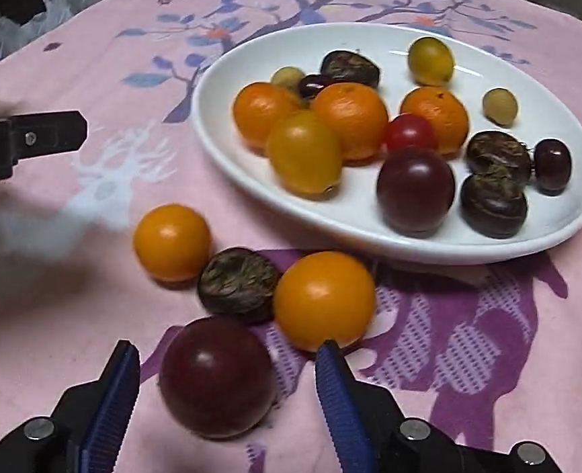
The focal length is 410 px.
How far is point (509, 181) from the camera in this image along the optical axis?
184 mm

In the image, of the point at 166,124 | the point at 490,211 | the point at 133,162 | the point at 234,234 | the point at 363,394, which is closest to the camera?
the point at 363,394

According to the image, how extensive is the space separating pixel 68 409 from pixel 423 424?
0.263 feet

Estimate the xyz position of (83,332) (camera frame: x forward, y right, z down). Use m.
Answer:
(0.164, -0.091, 0.043)

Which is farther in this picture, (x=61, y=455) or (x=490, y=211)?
(x=490, y=211)

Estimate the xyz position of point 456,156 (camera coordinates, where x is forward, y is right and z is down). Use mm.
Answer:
(235, 102, -48)

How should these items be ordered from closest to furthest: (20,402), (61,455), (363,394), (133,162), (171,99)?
(61,455)
(363,394)
(20,402)
(133,162)
(171,99)

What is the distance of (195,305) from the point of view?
17.5 centimetres

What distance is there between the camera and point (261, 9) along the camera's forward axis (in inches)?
17.00

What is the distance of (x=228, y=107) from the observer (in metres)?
0.253

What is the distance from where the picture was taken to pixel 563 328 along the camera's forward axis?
15.9 cm

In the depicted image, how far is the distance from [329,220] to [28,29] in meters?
1.292

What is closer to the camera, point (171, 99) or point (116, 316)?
point (116, 316)

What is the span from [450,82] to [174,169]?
8.73 inches

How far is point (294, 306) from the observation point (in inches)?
5.62

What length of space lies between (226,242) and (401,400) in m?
0.108

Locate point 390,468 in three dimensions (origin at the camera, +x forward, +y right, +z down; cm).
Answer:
(7.5, 2.2, 4.7)

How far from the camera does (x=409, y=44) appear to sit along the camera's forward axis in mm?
315

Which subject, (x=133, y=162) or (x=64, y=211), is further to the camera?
(x=133, y=162)

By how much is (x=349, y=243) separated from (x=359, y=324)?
3.8 centimetres

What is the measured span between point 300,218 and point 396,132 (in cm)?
8.1

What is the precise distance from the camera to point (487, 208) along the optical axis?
0.591 ft

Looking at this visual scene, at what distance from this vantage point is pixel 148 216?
17.5cm
